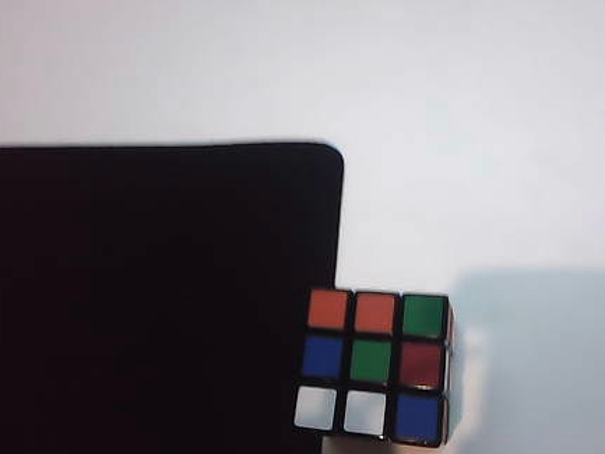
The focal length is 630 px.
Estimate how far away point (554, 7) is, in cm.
34.6
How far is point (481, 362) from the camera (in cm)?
29.5
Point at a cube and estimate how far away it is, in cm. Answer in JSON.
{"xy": [373, 380], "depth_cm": 24.3}
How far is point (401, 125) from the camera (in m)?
0.34
